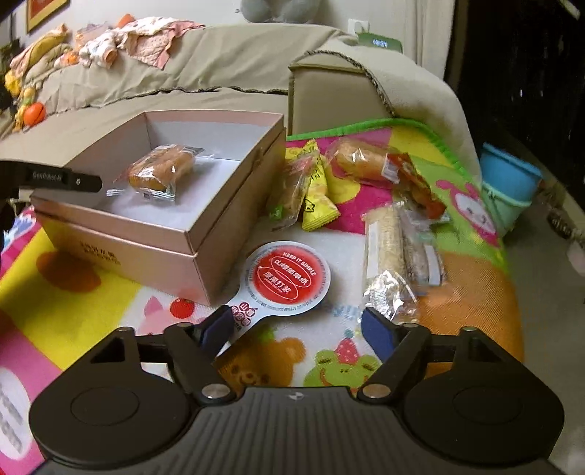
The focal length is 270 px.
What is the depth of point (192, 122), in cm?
27.2
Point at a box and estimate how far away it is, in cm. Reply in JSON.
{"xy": [181, 249], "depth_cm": 13.7}
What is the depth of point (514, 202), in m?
0.783
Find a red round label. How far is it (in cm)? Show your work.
Location: (289, 276)
Edge pixels: (252, 274), (323, 274)
Size in the image = 323 - 252 = 71 px
True size ≈ 4.7 cm
Depth = focal length · true size / size in the image = 270 · 4.7 / 71 = 17.9 cm
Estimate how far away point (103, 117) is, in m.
0.687
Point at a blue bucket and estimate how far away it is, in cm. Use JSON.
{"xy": [516, 178], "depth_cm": 72.7}
